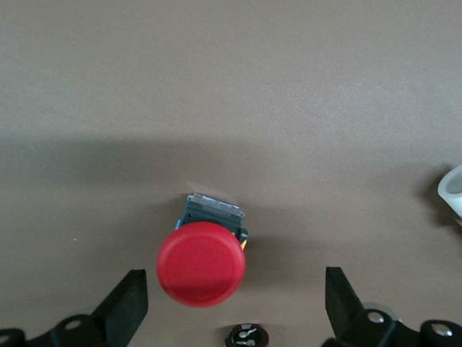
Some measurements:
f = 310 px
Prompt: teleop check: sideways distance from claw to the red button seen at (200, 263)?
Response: 13 millimetres to the left to line up with the red button seen at (200, 263).

